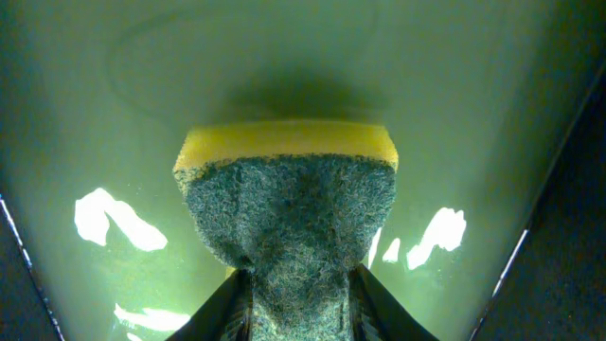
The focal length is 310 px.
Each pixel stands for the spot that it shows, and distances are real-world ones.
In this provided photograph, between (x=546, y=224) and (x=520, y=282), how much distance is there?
0.95 inches

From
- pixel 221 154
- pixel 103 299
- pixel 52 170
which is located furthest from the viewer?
pixel 103 299

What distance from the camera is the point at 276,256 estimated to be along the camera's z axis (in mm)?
81

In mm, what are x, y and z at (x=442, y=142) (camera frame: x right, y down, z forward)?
(40, -8, 90)

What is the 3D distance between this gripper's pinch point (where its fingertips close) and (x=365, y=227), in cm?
3.0

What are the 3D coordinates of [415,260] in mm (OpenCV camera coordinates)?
(40, 32, 110)

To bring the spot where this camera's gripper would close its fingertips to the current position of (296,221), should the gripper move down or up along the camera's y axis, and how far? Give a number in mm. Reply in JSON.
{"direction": "up", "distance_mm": 21}

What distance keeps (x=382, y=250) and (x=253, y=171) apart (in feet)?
0.200

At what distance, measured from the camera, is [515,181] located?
0.095 metres

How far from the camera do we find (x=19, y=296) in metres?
0.110

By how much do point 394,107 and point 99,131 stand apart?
0.281ft

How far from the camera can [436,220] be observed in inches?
4.02

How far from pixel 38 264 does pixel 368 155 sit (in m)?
0.127

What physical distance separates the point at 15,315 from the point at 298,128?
12.3 cm

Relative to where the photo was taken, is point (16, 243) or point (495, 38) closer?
point (495, 38)

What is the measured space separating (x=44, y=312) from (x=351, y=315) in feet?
0.398

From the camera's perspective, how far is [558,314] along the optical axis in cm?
9.3

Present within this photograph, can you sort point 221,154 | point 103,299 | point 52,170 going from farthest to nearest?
1. point 103,299
2. point 52,170
3. point 221,154

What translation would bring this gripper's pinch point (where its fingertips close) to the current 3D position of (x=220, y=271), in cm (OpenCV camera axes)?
(-3.0, 0.4, 1.9)

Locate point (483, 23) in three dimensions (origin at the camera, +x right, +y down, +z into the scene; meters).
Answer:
(0.044, -0.036, 0.075)

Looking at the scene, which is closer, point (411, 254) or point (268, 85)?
point (268, 85)

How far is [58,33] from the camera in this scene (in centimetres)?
7.8

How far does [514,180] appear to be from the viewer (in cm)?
9.5

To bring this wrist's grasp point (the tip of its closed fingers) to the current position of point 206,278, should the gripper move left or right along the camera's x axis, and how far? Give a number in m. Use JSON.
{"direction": "left", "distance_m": 0.036}

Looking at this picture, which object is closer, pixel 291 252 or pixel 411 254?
pixel 291 252

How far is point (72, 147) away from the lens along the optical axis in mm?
92

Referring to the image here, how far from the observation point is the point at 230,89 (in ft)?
0.275
